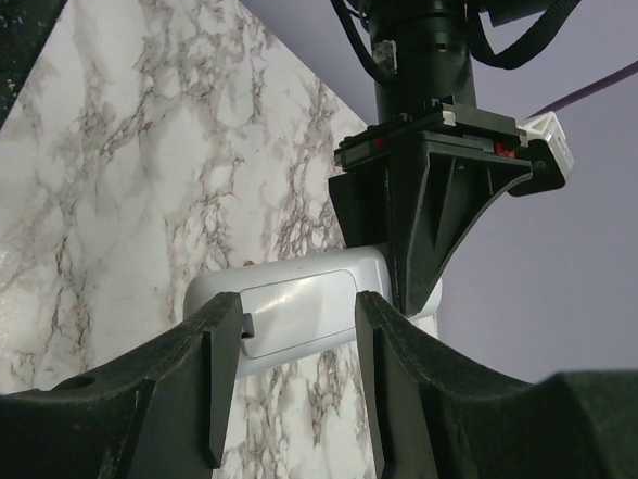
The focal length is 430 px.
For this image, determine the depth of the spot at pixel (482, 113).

22.0cm

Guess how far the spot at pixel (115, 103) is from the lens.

39.5cm

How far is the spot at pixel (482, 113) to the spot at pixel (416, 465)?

19.5cm

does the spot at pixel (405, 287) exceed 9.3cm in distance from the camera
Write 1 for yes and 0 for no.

1

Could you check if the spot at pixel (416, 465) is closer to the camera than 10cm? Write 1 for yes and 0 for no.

1

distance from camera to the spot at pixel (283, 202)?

54.7cm

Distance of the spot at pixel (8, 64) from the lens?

33.6cm

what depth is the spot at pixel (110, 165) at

37.4cm

